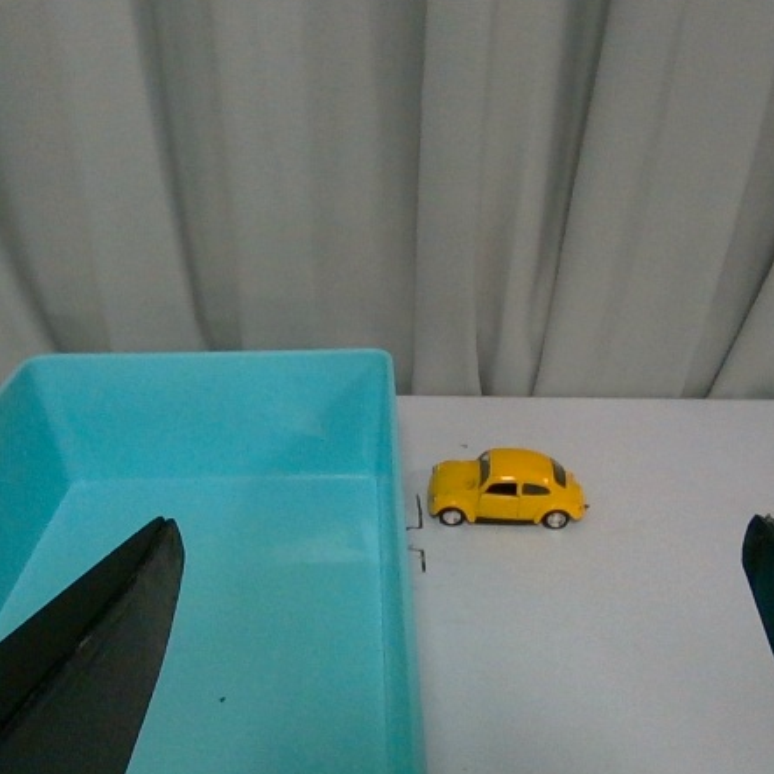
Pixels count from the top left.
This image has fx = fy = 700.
What's the camera's distance to the yellow beetle toy at (508, 491)? Measure in cm. Format: JSON
=> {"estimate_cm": 45.2}
Sideways distance, fingertips to the yellow beetle toy at (508, 491)? Measure in cm. Format: JSON Use signs: + is right.
=> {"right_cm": 6.8}
